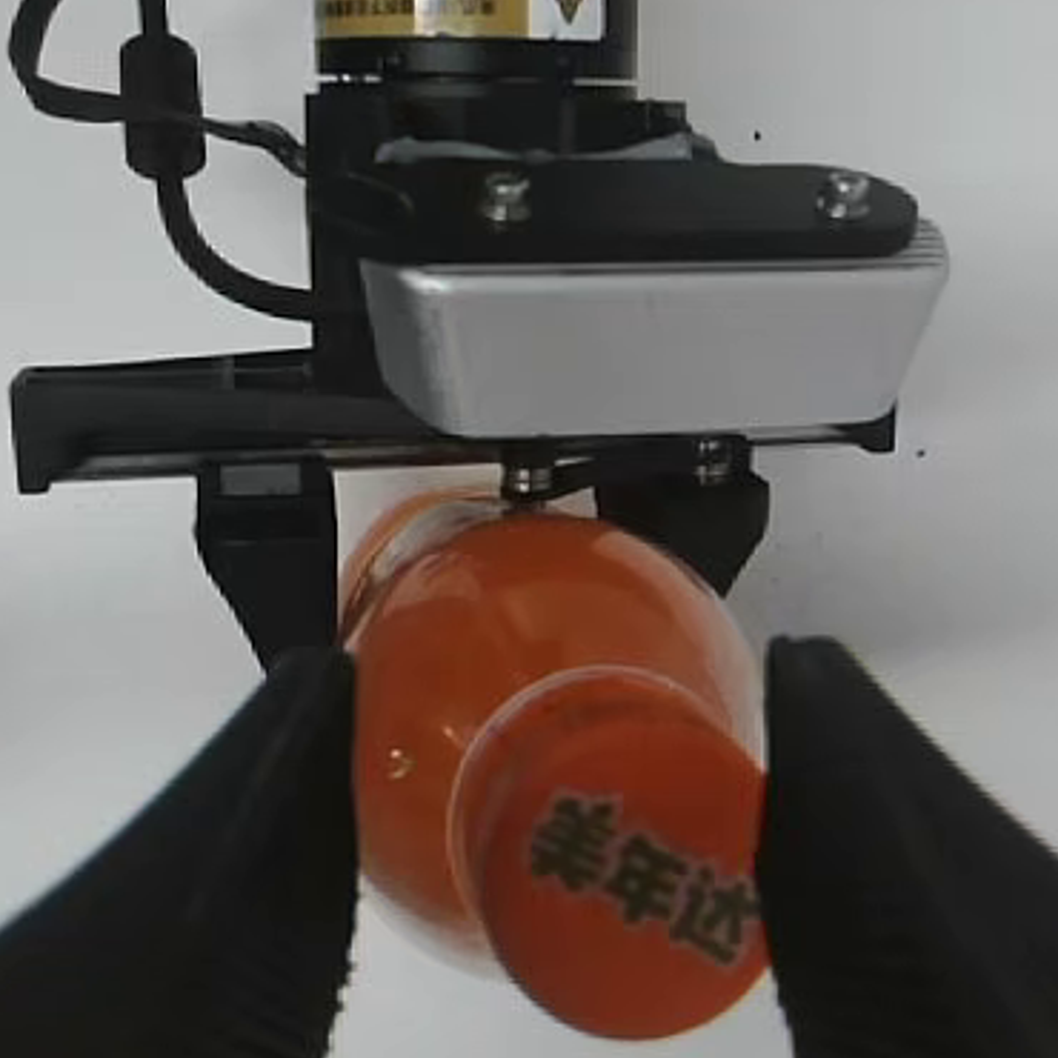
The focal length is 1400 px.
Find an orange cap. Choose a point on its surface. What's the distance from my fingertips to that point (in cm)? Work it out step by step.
Where the fingertips would meet: pixel (570, 753), depth ≈ 12.1 cm
Orange cap: pixel (607, 802), depth ≈ 12.4 cm
Ahead = object depth − fingertip depth = 12.4 − 12.1 = 0.3 cm
Right of the fingertips ≈ 0.3 cm
Down from the fingertips ≈ 0.5 cm
Distance = √(ahead² + right² + down²) = √(0.3² + 0.3² + 0.5²) = 0.7 cm
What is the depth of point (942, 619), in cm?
38.1
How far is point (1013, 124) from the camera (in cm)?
38.2
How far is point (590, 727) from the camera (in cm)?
12.7
